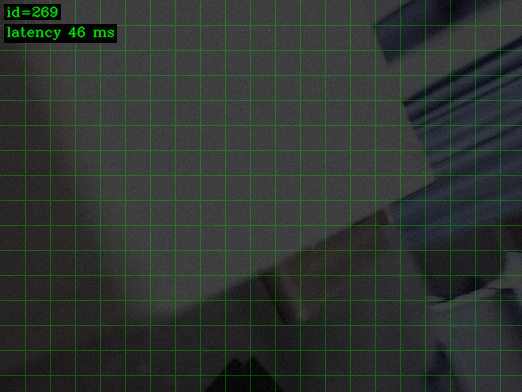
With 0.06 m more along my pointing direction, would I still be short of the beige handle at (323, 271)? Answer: Yep.
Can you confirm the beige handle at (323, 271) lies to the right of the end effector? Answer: Yep.
